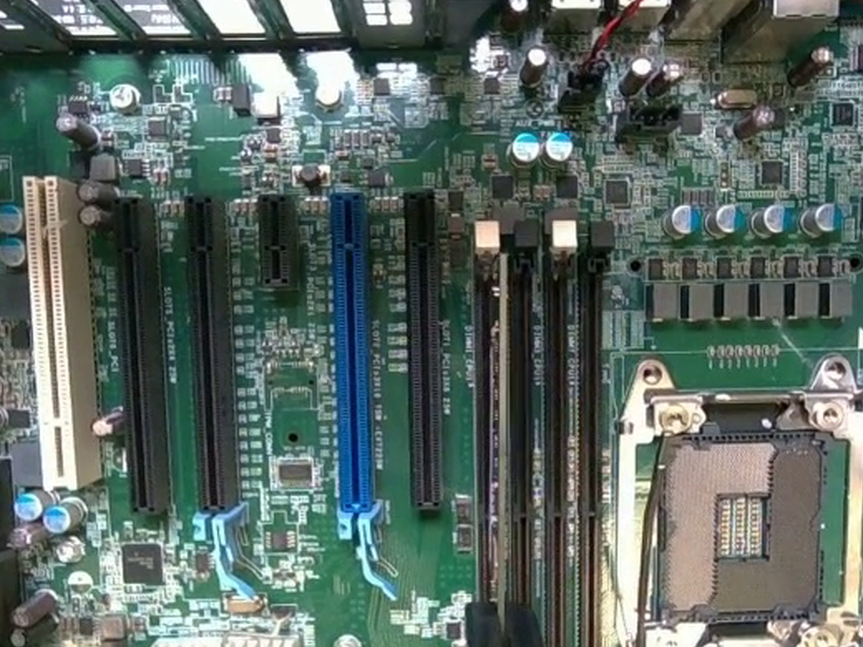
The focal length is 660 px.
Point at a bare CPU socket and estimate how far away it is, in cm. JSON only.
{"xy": [741, 528], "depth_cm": 19.9}
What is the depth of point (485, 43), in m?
0.188
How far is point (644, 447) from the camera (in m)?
0.197
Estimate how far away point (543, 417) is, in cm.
19.6
